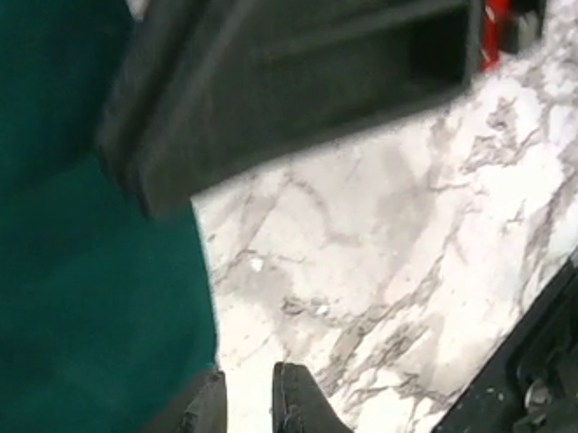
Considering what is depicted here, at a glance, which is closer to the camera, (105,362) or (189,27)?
(189,27)

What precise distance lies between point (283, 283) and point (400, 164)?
3.98 inches

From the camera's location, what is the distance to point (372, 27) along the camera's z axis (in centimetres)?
14.7

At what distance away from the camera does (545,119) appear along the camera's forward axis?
0.466m

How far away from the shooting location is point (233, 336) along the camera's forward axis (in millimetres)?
289

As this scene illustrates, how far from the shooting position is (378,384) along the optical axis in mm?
350

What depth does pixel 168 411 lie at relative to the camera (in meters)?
0.109

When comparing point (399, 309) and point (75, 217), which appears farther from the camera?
point (399, 309)

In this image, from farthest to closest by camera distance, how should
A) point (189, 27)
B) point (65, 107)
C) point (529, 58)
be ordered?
point (529, 58)
point (65, 107)
point (189, 27)

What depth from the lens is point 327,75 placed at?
0.499 ft

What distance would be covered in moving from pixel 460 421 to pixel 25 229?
12.09 inches

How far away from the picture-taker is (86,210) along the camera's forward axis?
18.1 cm

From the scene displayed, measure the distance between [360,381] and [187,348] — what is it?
0.541 feet

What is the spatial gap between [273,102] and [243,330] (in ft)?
0.546

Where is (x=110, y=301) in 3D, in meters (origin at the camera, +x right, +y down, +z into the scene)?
(-0.049, 0.023, 0.185)

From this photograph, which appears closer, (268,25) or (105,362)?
(268,25)

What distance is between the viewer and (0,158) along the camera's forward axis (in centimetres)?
16.5

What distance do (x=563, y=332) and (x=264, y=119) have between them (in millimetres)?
387

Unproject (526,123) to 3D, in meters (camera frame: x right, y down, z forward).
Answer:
(0.153, -0.059, 0.450)

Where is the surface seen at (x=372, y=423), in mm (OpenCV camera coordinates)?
(44, 108, 348)

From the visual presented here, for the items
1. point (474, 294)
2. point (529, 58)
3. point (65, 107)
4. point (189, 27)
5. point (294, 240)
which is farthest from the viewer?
point (529, 58)

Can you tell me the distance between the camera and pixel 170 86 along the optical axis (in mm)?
135
